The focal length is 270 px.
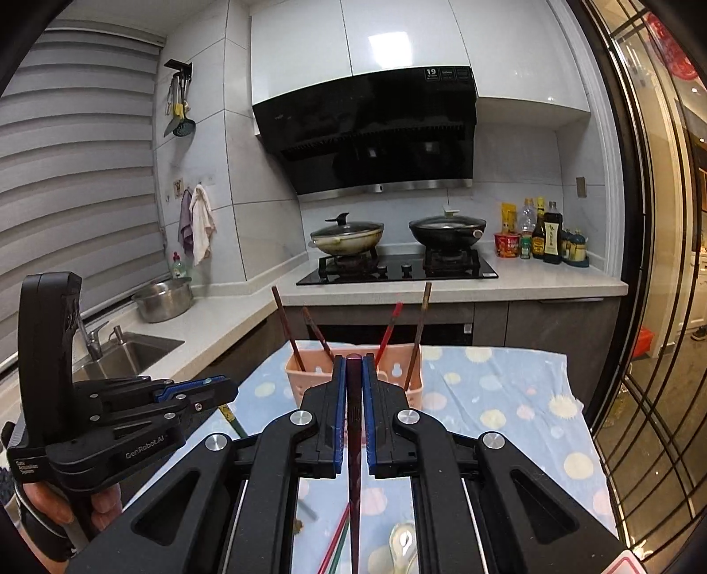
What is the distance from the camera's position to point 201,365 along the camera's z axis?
1.926ft

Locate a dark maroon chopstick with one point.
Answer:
(353,468)

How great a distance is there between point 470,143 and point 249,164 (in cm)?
94.3

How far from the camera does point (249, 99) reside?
0.95m

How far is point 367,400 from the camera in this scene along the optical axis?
0.09 m

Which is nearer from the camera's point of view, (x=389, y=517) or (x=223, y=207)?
(x=389, y=517)

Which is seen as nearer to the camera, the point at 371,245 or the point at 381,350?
the point at 381,350

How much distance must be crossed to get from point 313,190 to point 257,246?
46.5 centimetres

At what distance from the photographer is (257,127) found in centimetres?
102.2

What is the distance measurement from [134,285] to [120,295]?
85 mm

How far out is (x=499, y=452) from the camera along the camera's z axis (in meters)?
0.06

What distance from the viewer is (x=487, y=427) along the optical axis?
14.25 inches

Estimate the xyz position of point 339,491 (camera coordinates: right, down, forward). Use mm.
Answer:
(-19, 273, 293)

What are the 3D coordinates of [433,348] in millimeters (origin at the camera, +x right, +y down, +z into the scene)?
(182, 140, 599)

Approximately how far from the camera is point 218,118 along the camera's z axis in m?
0.83

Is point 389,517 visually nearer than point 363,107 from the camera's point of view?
Yes

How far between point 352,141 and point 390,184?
11.53 inches

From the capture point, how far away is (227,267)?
1015 mm

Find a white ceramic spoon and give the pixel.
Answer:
[400,546]
